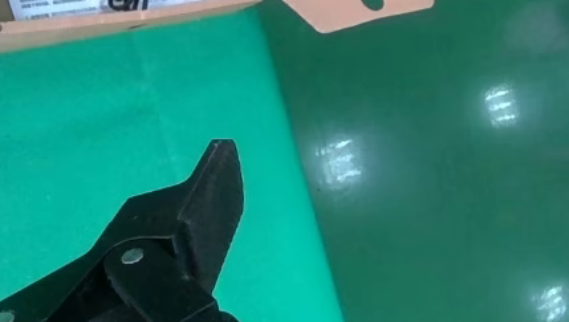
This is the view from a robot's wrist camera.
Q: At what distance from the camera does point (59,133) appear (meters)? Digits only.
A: 0.407
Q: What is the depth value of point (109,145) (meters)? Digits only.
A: 0.423
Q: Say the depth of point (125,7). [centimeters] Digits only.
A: 42.1
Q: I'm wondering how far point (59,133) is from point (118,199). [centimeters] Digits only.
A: 5.8
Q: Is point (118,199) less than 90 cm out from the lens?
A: Yes
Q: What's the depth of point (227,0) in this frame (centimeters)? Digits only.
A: 43.8
